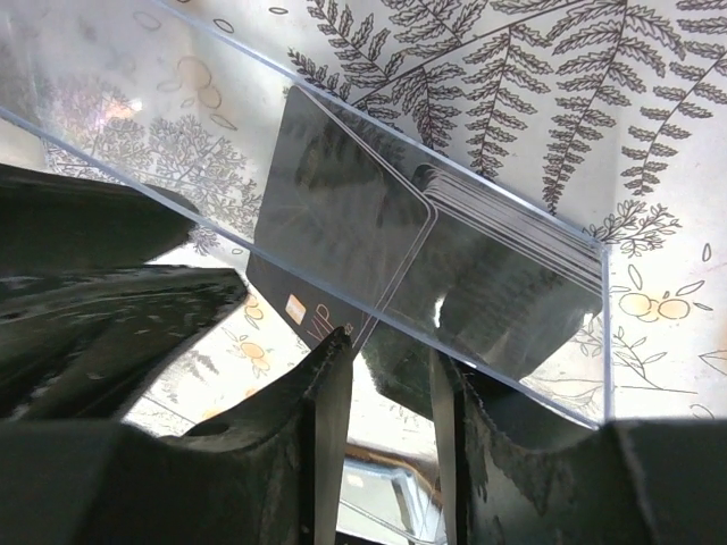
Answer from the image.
From where the camera sits, does the point at (73, 76) lie nearer than the point at (329, 97)? Reply YES or NO.
NO
please estimate depth for the point at (10, 275)
No need to be exact.
10 centimetres
Say the depth of the point at (100, 202). No need to be exact.
13 centimetres
The point at (525, 40) from the point at (563, 51), distance? No need to be exact.
1 centimetre
distance from camera to the point at (563, 51)? No need to be exact.
11 centimetres
Report the depth value at the point at (525, 40). No need to be exact.
11 centimetres
Give me the depth of the point at (251, 259). No need to be exact.
19 centimetres
